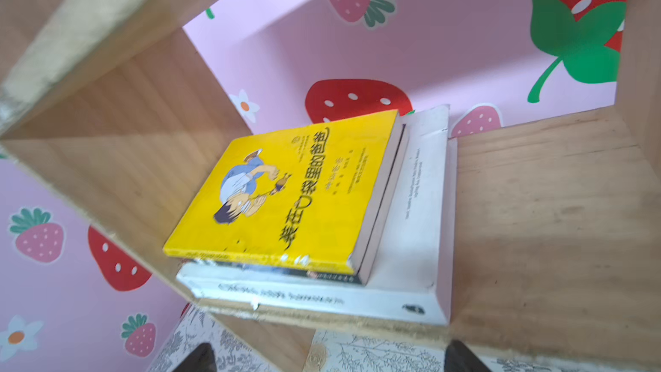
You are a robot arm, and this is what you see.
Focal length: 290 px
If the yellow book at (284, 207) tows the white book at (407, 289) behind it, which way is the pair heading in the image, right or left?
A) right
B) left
B) left
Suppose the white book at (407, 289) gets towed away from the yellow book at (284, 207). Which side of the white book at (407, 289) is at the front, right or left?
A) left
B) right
B) right
